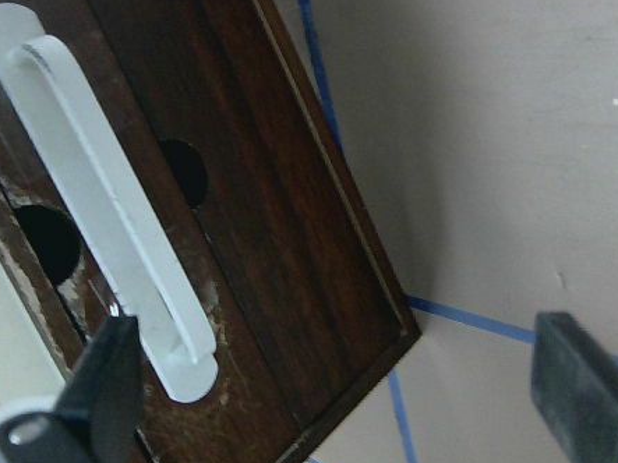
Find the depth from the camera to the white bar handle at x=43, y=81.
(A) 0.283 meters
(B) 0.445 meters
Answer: A
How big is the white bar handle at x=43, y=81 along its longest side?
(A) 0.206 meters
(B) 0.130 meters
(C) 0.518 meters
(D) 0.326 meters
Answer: A
